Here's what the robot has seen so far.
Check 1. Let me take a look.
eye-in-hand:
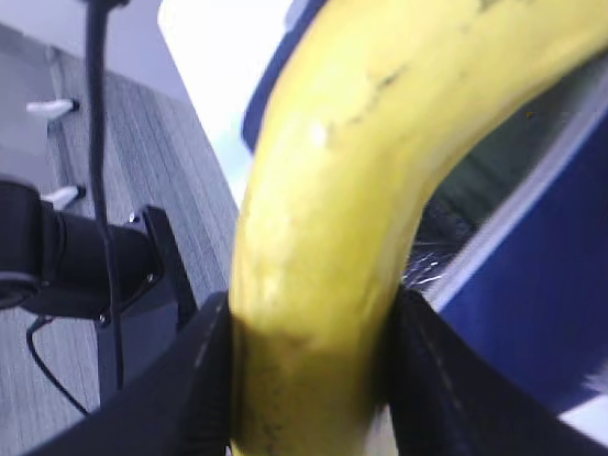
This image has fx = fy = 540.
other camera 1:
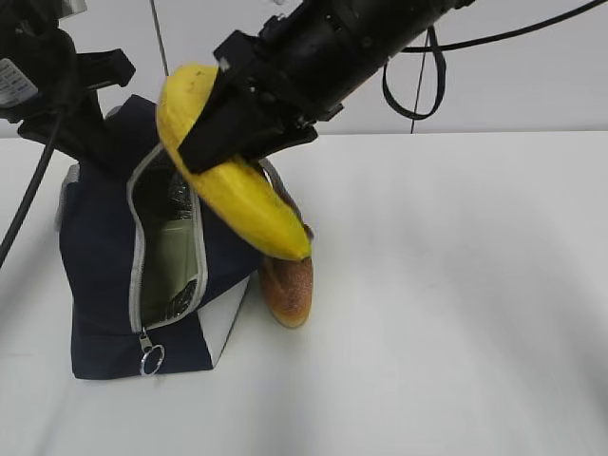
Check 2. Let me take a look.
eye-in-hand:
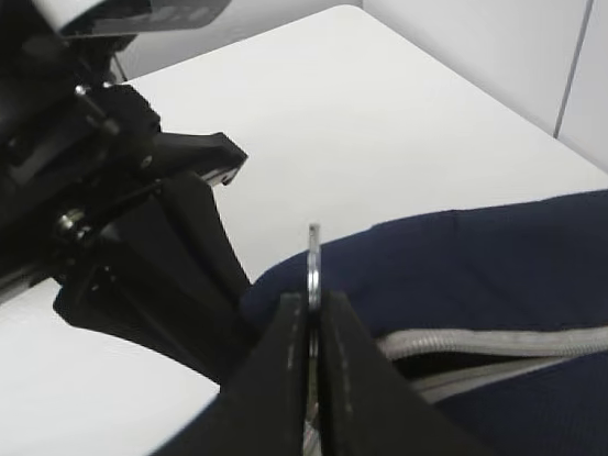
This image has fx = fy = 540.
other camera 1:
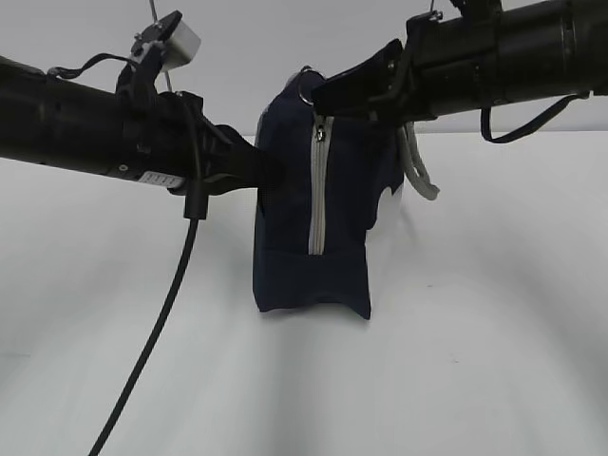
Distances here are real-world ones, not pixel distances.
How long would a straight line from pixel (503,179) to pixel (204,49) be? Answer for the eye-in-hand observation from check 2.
52.2cm.

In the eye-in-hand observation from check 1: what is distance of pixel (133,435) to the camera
7.0cm.

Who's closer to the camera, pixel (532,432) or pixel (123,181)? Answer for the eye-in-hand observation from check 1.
Pixel (532,432).

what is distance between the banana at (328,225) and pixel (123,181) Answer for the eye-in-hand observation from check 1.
197.4cm.

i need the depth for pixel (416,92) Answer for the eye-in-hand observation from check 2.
65.7cm.

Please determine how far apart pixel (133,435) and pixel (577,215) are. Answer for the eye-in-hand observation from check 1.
16.1cm.

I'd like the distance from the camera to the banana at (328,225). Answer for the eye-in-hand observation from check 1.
8.8cm.

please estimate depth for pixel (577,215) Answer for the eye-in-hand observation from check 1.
18.0cm.

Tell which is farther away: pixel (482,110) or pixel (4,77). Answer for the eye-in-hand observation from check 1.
Pixel (4,77).

